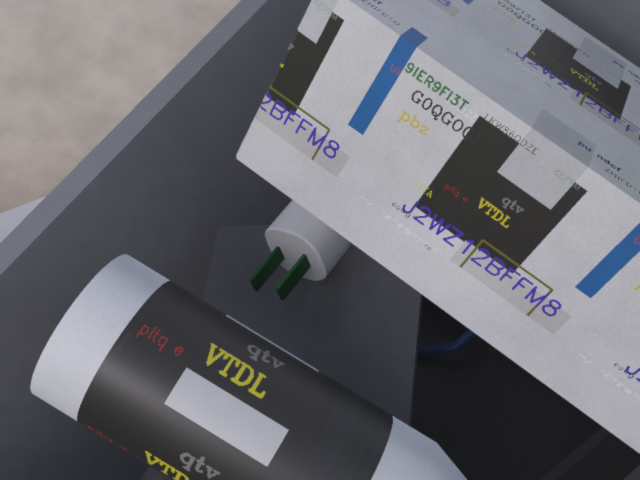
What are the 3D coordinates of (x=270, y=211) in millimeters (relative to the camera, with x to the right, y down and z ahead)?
(-25, -14, 384)

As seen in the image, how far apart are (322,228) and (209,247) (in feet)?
0.300

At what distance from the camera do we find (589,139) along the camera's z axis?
20.8cm

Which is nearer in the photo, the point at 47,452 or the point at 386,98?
the point at 386,98

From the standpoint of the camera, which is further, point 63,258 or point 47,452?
point 47,452

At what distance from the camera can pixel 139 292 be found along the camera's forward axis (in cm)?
20.9

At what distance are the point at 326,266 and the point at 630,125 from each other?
11.4 cm

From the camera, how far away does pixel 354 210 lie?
0.759 feet

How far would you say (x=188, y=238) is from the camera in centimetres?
33.9

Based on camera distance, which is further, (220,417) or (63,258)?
(63,258)

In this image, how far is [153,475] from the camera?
38.9cm

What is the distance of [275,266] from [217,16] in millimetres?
506

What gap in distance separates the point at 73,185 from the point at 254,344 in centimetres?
10.8

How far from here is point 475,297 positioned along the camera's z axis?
0.747ft

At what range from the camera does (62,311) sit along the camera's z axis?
294 mm

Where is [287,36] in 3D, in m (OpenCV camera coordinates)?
(-0.014, -0.089, 0.336)

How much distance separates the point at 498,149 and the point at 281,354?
82 millimetres

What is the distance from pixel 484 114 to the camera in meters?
0.200

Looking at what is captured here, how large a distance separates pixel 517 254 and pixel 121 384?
0.371 ft

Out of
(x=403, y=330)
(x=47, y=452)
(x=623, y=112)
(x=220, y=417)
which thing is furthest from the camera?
(x=47, y=452)

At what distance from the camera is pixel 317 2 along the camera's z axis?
205mm

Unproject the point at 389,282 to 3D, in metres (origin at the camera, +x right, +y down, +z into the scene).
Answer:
(0.025, 0.016, 0.282)

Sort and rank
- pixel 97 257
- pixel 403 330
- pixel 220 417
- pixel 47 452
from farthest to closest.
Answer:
pixel 47 452 → pixel 97 257 → pixel 403 330 → pixel 220 417
